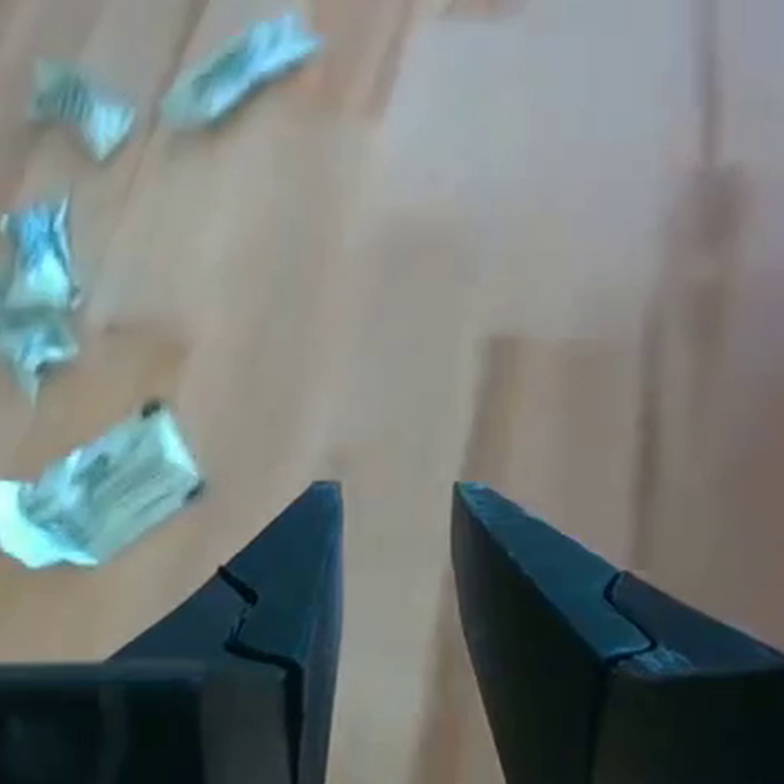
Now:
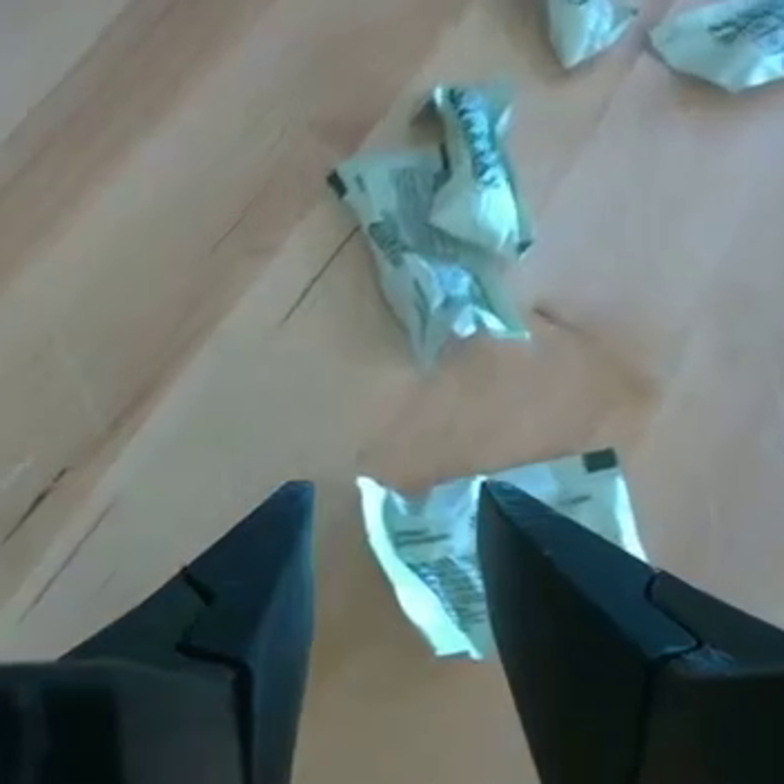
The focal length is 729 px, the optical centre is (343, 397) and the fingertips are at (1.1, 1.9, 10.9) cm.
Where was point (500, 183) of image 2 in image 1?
[44, 263]
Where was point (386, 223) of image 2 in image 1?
out of view
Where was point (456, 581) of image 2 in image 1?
[69, 522]
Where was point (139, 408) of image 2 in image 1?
out of view
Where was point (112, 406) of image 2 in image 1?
out of view
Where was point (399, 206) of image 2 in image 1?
out of view
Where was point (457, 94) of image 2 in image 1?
[14, 219]
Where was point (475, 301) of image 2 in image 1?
[45, 343]
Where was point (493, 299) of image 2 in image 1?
[60, 336]
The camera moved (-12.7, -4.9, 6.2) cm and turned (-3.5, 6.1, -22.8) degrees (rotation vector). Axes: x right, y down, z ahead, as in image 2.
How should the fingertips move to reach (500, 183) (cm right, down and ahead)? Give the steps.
Same point in image 1: (44, 263)
Lens distortion: small
With the camera's turn undone = (44, 263) rotated by (3.5, -6.1, 22.8) degrees = (36, 81)
Disparity in x = 36 - 500 = -464 px
Pixels from centre = 36 - 343 = -307 px
Depth = (focal length * move right - pixels from centre * move ahead) / disparity = (729 * (-12.7) - (-307) * 6.2) / (-464) = (-9258.3 - (-1903.4)) / (-464) = -7354.9 / (-464) = 15.9 cm
Right of the camera = (x - centre x) * depth / focal length = (500 - 343) * 15.9 / 729 = 3.4 cm
Down from the camera = (y - centre y) * depth / focal length = (183 - 397) * 15.9 / 729 = -4.7 cm
From the fingertips = (right, down, depth) - fingertips = (3.4, -4.7, 15.9) - (1.1, 1.9, 10.9) = (2.3, -6.6, 5.0) cm
Between the fingers? no
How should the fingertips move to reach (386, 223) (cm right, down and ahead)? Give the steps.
Same point in image 1: out of view, so can't triangulate
Depth by eye: about 16.0 cm
Right of the camera = (x - centre x) * depth / focal length = (386 - 343) * 16.0 / 729 = 0.9 cm
Down from the camera = (y - centre y) * depth / focal length = (223 - 397) * 16.0 / 729 = -3.8 cm
From the fingertips = (right, down, depth) - fingertips = (0.9, -3.8, 16.0) - (1.1, 1.9, 10.9) = (-0.2, -5.7, 5.1) cm
Between the fingers? no
